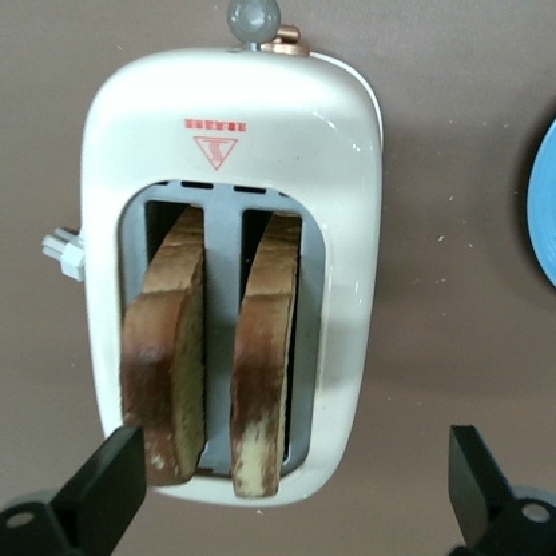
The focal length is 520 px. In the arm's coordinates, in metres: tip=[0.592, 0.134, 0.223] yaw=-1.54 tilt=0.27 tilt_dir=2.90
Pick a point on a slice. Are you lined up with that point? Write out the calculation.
Slice: pixel (265, 322)
Spot straight below the gripper: (317, 329)
Gap right in the picture ≈ -0.015 m
Gap up in the picture ≈ 0.022 m
Picture right, in the arm's axes = (cos(yaw), sin(yaw)) = (cos(-1.54), sin(-1.54)) = (0.031, -1.000)
Picture up, in the arm's axes = (-sin(yaw), cos(yaw)) = (1.000, 0.031)
Move = gap right × picture right + gap up × picture up = -0.015 × (0.031, -1.000) + 0.022 × (1.000, 0.031) = (0.022, 0.016) m
Target = tip + move = (0.592, 0.134) + (0.022, 0.016) = (0.614, 0.150) m
Length of the move = √(0.022² + 0.016²) = 0.027 m
Lined up (within 0.02 m)? 0.027 ≥ 0.02, so no
